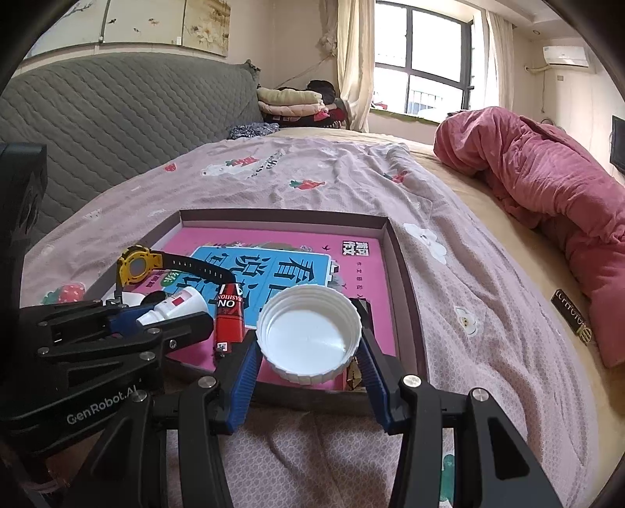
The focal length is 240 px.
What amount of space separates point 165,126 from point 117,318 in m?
0.999

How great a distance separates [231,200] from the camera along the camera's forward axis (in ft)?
1.343

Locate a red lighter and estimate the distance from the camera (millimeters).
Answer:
[230, 320], 174 millimeters

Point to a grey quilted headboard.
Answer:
(117, 106)

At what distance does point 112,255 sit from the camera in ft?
0.862

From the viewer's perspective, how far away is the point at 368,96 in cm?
191.1

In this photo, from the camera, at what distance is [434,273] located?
9.19 inches

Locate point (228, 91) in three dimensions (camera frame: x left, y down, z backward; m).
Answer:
(0.498, -1.102, -1.078)

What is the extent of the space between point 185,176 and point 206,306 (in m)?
0.544

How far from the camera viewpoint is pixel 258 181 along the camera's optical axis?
47.6 cm

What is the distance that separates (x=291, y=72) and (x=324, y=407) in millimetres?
2938

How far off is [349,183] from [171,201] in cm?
37.3

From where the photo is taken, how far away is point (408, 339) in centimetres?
15.7

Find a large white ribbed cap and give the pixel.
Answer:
[310,332]

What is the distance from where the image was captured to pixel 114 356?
7.3cm

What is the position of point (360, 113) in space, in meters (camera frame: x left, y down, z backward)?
(-0.507, -1.634, -2.015)

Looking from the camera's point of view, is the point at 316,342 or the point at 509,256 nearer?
the point at 316,342

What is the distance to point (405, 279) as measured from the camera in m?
0.194

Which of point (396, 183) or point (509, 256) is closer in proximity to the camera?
point (509, 256)

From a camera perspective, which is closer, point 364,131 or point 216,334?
point 216,334
